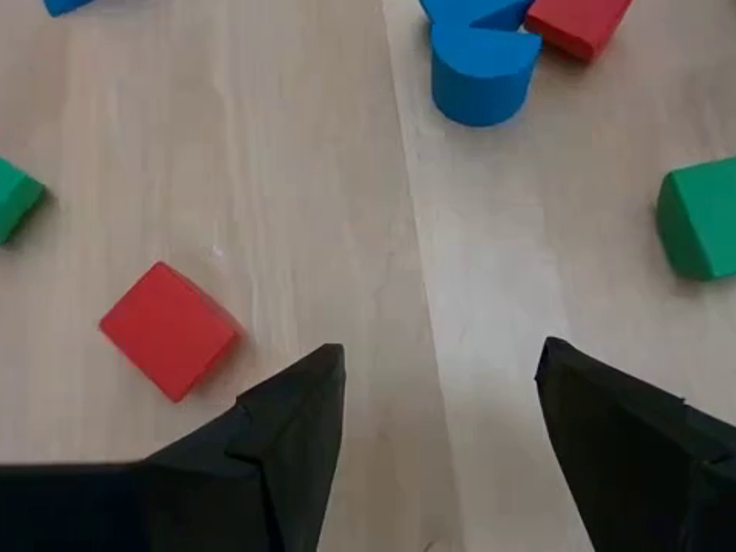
So how far away from us is the point at x=568, y=193 in this picture? Answer: ~181 millimetres
Distance between the point at x=568, y=193 and the point at x=354, y=269 please Answer: ~84 millimetres
the point at x=258, y=462 or the point at x=483, y=377 nearer to camera Answer: the point at x=258, y=462
I want the one farther from the camera, the point at x=581, y=508 or the point at x=335, y=120. Answer: the point at x=335, y=120
I want to know how far the point at x=207, y=28 is from the camera. Answer: ~223 millimetres
Estimate the true distance between the point at x=207, y=28 and the point at x=581, y=508. Answer: ~231 millimetres
